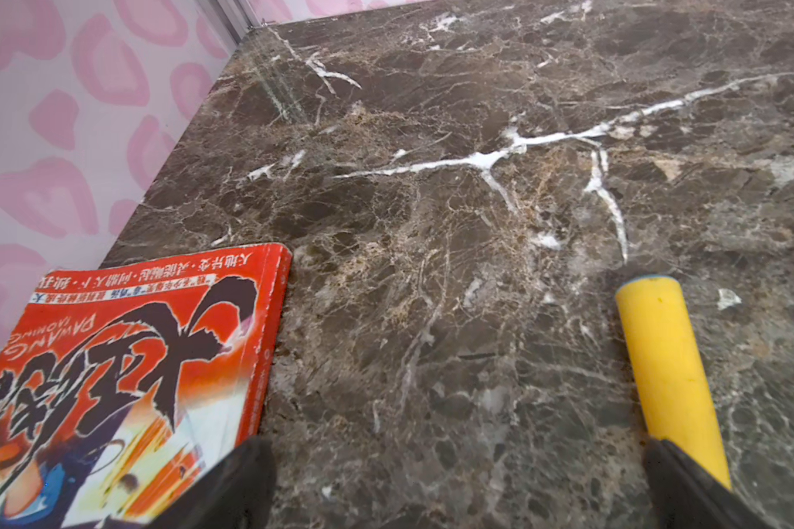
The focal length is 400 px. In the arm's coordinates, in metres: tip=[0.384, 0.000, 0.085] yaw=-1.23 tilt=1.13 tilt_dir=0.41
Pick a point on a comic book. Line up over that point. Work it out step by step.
Comic book: at (121, 393)
Where the gripper would land: (482, 497)
Gap right in the image ≈ -0.169 m
Gap up in the image ≈ 0.041 m
Image right, in the arm's axes = (cos(yaw), sin(yaw)) = (cos(-1.23), sin(-1.23)) = (0.334, -0.942)
Image up, in the arm's axes = (-sin(yaw), cos(yaw)) = (0.942, 0.334)
Move = gap right × image right + gap up × image up = -0.169 × (0.334, -0.942) + 0.041 × (0.942, 0.334) = (-0.018, 0.173) m
Target = tip + move = (0.384, 0.000) + (-0.018, 0.173) = (0.366, 0.173) m
Distance to move = √((-0.018)² + 0.173²) = 0.174 m
Lined up already (within 0.02 m)? 0.174 ≥ 0.02, so no
